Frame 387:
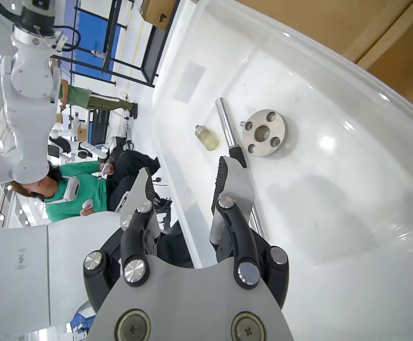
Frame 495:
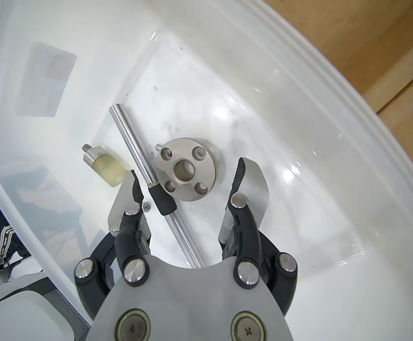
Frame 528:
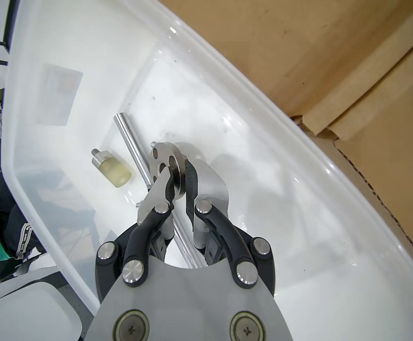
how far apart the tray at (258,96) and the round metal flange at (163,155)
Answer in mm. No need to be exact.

92

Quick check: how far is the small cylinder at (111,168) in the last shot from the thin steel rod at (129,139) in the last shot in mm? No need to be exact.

43

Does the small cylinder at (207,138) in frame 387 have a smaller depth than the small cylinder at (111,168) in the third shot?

nope

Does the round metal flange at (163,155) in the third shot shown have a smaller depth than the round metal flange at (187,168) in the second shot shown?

yep

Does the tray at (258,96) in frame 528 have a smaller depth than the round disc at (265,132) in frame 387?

yep

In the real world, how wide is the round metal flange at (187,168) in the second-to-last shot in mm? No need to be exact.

59

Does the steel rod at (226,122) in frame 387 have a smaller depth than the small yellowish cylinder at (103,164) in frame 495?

nope

